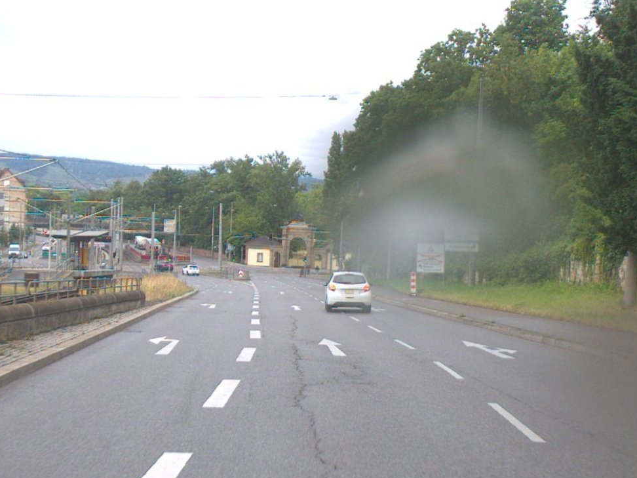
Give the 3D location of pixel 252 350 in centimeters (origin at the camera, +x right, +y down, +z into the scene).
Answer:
(-121, 195, 1941)

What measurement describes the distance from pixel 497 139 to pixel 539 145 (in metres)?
7.79

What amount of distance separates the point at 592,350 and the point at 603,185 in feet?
39.9

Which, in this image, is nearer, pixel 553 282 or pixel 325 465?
pixel 325 465

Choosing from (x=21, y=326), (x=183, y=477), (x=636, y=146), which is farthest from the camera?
(x=636, y=146)

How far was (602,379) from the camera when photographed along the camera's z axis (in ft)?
48.7

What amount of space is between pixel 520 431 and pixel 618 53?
74.7ft

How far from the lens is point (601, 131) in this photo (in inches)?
1281

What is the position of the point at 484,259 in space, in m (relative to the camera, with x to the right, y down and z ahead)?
(10.04, 1.16, 63.77)

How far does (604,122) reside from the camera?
29570 mm

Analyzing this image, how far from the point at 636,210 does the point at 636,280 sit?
3555mm

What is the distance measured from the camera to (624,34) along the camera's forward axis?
30761mm

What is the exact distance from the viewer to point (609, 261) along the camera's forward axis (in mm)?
41702

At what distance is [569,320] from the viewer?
1127 inches

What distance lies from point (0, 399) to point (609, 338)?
1386 centimetres

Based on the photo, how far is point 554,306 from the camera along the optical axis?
109 feet

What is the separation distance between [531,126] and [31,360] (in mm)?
57751

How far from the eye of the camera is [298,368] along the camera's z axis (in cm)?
1619

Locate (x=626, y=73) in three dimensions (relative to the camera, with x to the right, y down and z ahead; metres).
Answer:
(8.41, -4.28, 28.79)

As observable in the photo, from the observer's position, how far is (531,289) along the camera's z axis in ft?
145

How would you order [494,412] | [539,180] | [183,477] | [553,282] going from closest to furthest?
[183,477]
[494,412]
[553,282]
[539,180]

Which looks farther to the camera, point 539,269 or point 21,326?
point 539,269
